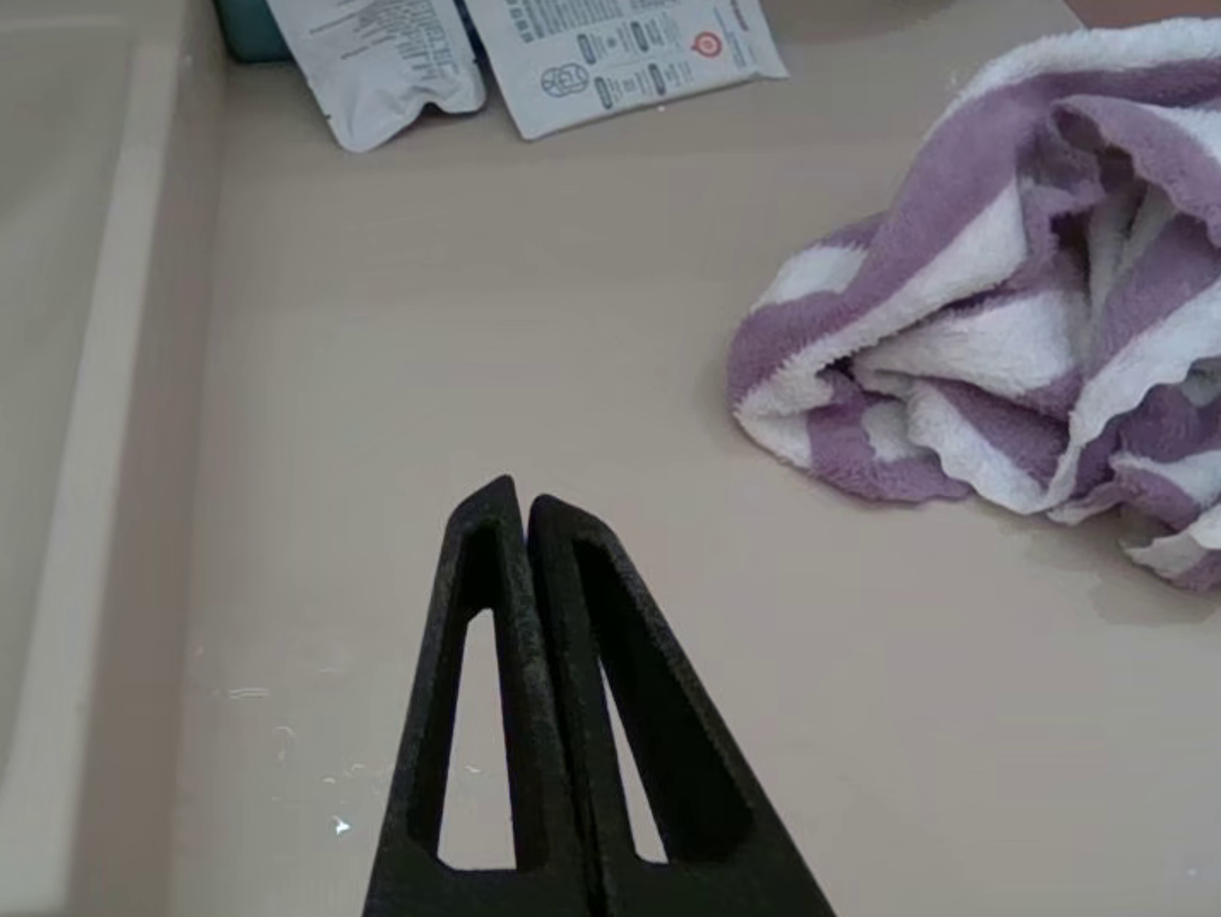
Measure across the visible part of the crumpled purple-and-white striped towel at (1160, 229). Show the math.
Physical span: about 13.4 cm
Edge pixels: (1081, 519), (1218, 17)
Apparent span = sqrt((1218 - 1081)^2 + (519 - 17)^2) = 520 px
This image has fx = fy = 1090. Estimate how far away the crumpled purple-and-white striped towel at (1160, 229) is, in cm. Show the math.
Distance = focal length * physical span / apparent span = 1090 * 13.4 / 520 = 28.1 cm
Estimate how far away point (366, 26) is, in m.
0.402
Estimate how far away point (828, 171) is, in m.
0.385
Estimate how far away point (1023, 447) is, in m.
0.297
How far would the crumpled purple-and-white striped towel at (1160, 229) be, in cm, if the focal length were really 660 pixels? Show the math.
Distance = focal length * physical span / apparent span = 660 * 13.4 / 520 = 17.0 cm
